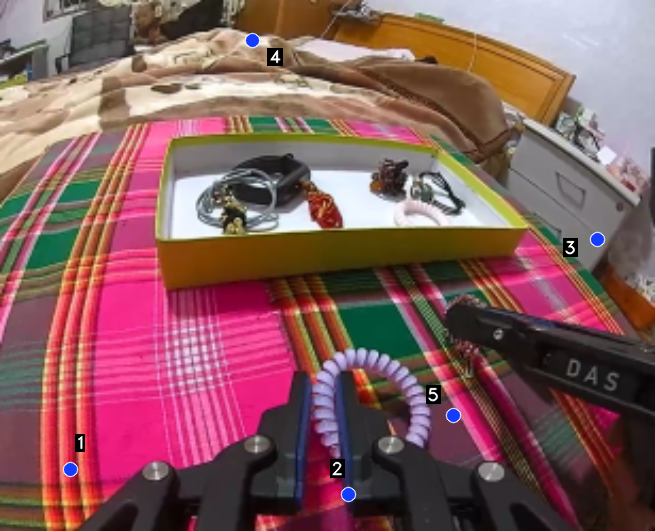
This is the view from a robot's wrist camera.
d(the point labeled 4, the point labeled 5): 148.2 centimeters
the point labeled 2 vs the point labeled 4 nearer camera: The point labeled 2
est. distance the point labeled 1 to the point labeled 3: 104.9 centimeters
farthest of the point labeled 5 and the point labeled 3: The point labeled 3
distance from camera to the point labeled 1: 8.2 centimeters
